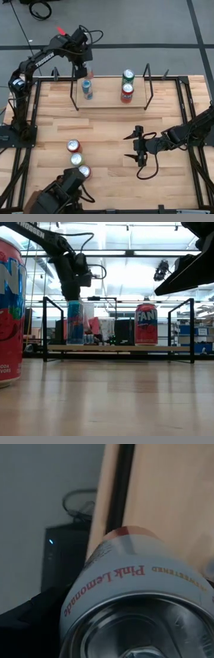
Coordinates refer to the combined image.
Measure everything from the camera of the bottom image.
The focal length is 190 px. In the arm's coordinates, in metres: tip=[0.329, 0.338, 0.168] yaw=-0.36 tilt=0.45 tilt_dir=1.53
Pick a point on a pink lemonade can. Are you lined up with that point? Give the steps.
Pink lemonade can: pixel (144, 592)
Spot straight below the gripper: (136, 586)
Offset right in the image ≈ 0.006 m
Offset up in the image ≈ 0.003 m
Image right, in the arm's axes = (cos(yaw), sin(yaw)) = (cos(-0.36), sin(-0.36)) = (0.936, -0.352)
Image up, in the arm's axes = (-sin(yaw), cos(yaw)) = (0.352, 0.936)
Move = offset right * image right + offset up * image up = 0.006 * (0.936, -0.352) + 0.003 * (0.352, 0.936) = (0.007, 0.001) m
Goal = tip + move = (0.329, 0.338) + (0.007, 0.001) = (0.336, 0.339) m
Distance to move = sqrt(0.007^2 + 0.001^2) = 0.007 m
Lined up (within 0.02 m)? 0.007 < 0.02, so yes
